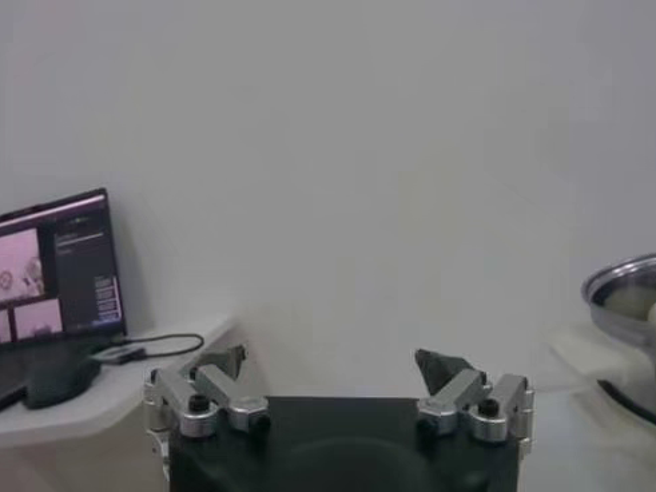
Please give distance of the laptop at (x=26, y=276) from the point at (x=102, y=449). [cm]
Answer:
Around 35.8 cm.
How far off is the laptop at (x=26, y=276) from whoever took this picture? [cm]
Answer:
That's 79.0 cm.
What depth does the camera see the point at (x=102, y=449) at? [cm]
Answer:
It's 81.7 cm away.
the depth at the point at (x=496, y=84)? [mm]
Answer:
648 mm or so.
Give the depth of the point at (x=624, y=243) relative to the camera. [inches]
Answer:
Approximately 24.7 in.
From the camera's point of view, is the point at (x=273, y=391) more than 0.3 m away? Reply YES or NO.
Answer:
YES
